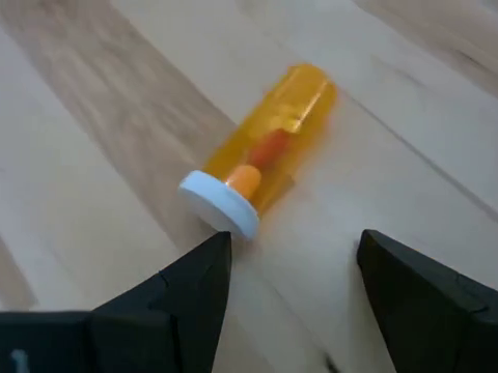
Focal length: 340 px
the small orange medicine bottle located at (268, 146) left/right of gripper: left
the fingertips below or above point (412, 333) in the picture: above
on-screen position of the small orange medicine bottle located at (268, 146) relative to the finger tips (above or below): above
